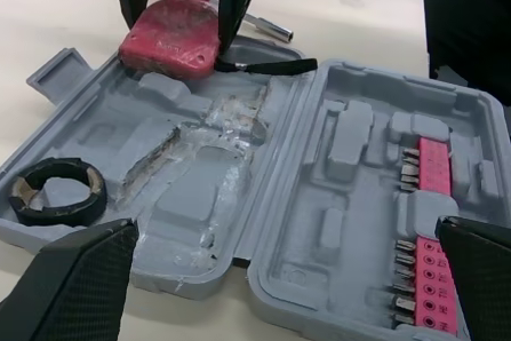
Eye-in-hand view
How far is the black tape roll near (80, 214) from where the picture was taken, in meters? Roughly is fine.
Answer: Maybe 0.21 meters.
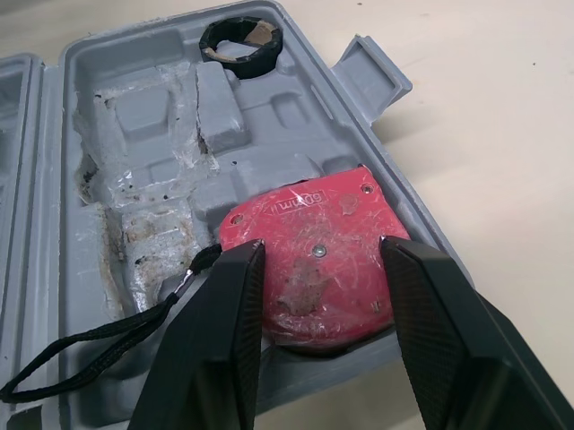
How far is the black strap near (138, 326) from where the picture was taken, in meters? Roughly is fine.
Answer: Maybe 0.10 meters.
